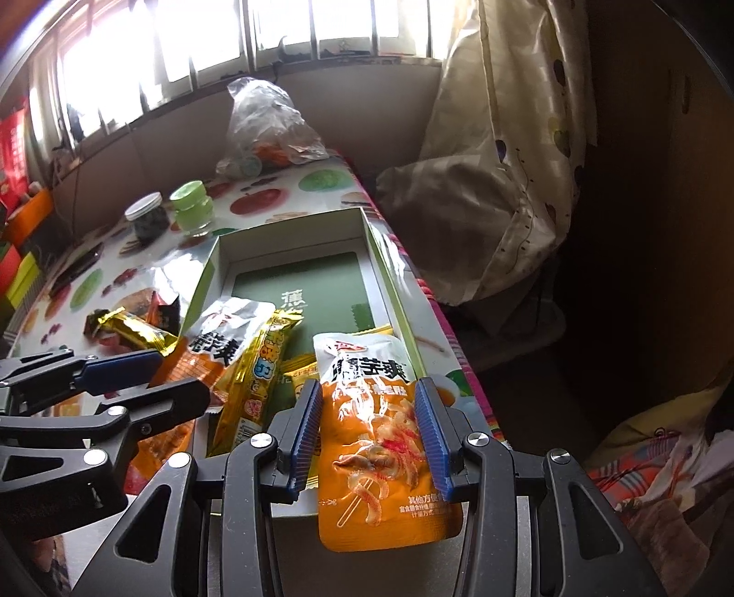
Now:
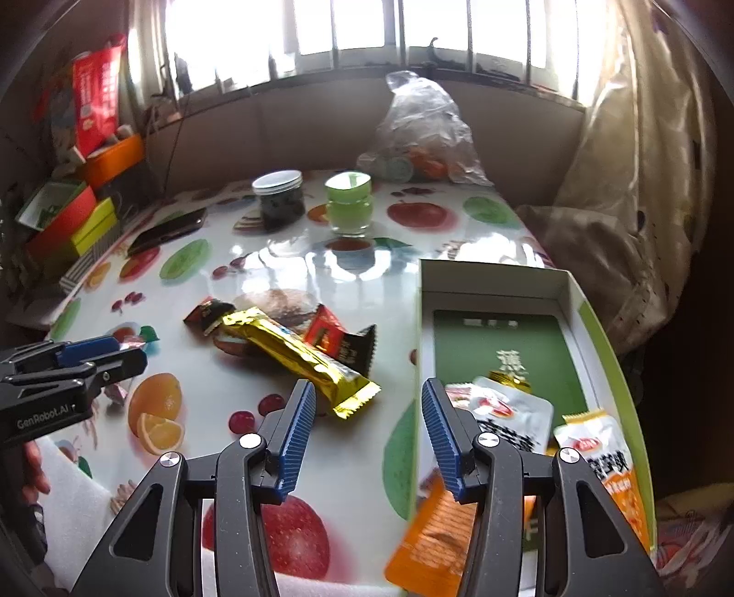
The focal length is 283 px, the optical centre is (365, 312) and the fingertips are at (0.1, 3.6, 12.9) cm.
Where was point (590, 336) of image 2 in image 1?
[377, 258]
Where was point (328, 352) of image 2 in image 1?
[155, 323]
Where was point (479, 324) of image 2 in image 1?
[278, 275]
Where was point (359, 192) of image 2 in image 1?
[193, 196]
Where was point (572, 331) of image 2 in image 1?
[371, 261]
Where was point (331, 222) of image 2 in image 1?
[182, 228]
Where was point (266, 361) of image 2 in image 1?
[129, 345]
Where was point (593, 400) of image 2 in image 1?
[384, 318]
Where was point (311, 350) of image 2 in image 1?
[146, 326]
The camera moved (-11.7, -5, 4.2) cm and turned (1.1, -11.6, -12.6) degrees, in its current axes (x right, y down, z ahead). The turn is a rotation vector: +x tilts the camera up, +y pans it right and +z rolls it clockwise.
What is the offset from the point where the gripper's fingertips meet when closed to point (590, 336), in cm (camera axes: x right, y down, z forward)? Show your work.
Same point in image 1: (377, 258)
Lens distortion: too large to triangulate
Depth by eye ≈ 17.1 cm
Right of the camera ≈ 17.8 cm
Down from the camera ≈ 1.9 cm
From the fingertips = (right, down, depth) - fingertips = (17.8, 1.9, 17.1) - (0.1, 3.6, 12.9) = (17.7, -1.7, 4.2) cm
If I closed now, would that point be between the fingertips? no
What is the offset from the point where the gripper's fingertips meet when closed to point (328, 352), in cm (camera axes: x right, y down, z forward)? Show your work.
Same point in image 1: (155, 323)
Lens distortion: too large to triangulate
Depth by eye ≈ 19.2 cm
Right of the camera = (x - centre x) * depth / focal length = (328 - 365) * 19.2 / 283 = -2.5 cm
Down from the camera = (y - centre y) * depth / focal length = (352 - 312) * 19.2 / 283 = 2.7 cm
From the fingertips = (right, down, depth) - fingertips = (-2.5, 2.7, 19.2) - (0.1, 3.6, 12.9) = (-2.6, -0.9, 6.3) cm
If I closed now, would that point be between the fingertips? no
